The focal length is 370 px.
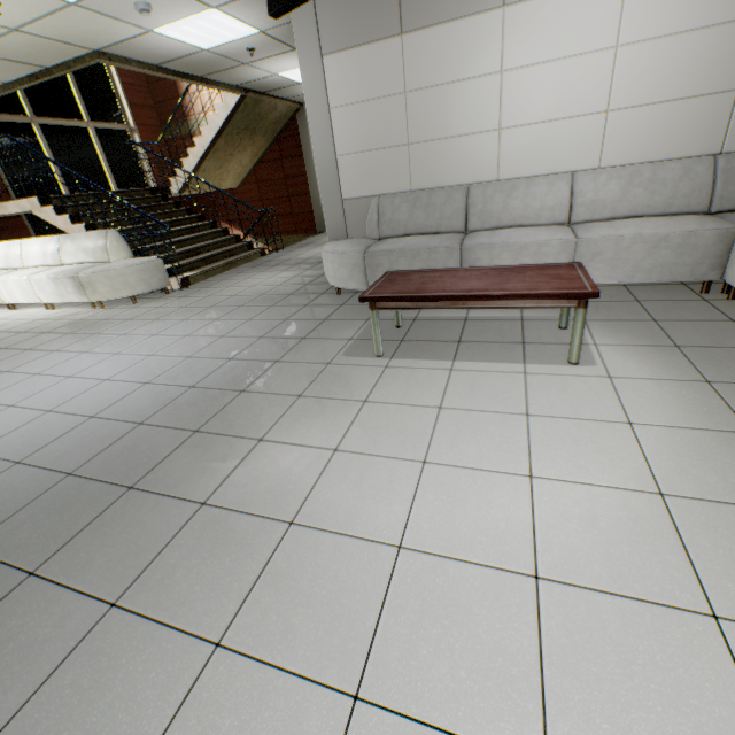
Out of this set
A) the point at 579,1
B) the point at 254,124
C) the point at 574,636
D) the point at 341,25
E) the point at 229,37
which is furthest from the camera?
the point at 254,124

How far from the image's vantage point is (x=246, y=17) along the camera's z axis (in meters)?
4.64

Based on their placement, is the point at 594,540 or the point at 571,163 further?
the point at 571,163

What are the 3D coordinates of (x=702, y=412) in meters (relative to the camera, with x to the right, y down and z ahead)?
(1.78, 0.24, 1.95)

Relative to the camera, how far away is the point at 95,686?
1.17m

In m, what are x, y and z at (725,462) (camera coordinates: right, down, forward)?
(1.60, 0.42, 1.65)

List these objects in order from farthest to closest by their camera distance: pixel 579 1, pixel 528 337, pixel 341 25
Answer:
pixel 341 25, pixel 579 1, pixel 528 337

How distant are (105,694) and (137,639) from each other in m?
0.15

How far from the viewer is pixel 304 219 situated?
1144cm

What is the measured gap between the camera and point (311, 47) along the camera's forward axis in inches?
163

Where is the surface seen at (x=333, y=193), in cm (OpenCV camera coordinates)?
(-44, -228, 482)

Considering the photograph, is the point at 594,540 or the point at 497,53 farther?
the point at 497,53

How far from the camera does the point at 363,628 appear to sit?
1223 millimetres

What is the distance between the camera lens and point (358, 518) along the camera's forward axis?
1623 millimetres

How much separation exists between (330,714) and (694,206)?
15.8ft

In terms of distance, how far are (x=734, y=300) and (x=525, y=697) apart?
3777mm

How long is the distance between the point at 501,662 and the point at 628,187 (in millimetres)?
4310

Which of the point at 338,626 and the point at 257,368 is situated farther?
the point at 257,368

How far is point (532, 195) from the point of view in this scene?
13.0 ft

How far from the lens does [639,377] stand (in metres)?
2.32

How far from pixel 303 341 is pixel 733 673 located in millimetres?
3209

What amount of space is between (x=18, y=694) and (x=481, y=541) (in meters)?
1.63

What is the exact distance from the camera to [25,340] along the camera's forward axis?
4797 millimetres
